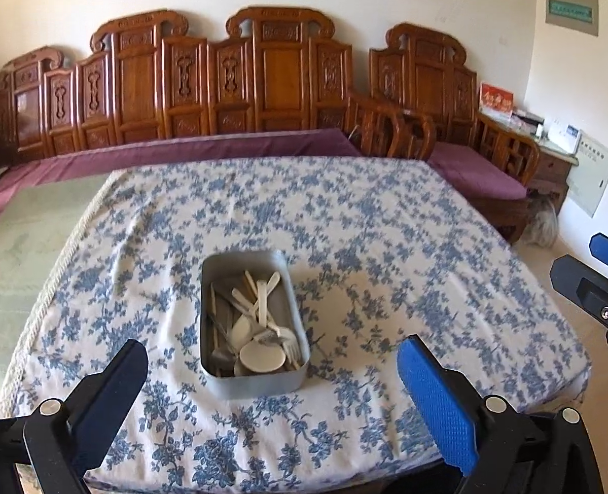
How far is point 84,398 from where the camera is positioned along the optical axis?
0.07 metres

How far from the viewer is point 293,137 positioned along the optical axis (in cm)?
134.2

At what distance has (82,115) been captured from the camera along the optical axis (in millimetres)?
1182

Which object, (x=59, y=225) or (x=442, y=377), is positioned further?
(x=59, y=225)

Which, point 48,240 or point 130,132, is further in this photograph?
point 130,132

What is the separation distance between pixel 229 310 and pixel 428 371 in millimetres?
369

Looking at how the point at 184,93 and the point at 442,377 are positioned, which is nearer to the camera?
the point at 442,377

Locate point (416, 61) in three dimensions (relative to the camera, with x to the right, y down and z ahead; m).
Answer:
(0.618, -0.980, 1.371)

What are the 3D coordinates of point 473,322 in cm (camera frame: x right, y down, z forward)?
(28.0, 12.0, 44.5)

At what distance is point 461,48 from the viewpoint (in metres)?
1.35

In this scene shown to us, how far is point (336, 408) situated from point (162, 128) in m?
1.44

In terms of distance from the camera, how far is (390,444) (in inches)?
11.49

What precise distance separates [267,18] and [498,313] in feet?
4.82

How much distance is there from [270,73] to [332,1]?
0.52 meters

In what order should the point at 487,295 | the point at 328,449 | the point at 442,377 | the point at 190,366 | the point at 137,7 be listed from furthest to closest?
the point at 137,7, the point at 487,295, the point at 190,366, the point at 328,449, the point at 442,377

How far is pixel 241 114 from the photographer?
1364 mm

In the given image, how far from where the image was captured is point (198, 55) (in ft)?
3.95

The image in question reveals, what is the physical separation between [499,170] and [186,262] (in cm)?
148.7

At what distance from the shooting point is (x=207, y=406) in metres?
0.31

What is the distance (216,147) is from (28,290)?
982mm

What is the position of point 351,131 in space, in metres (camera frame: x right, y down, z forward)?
(0.240, -0.560, 1.439)

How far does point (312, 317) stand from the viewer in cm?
43.9

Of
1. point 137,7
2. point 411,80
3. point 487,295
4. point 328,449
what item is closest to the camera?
point 328,449
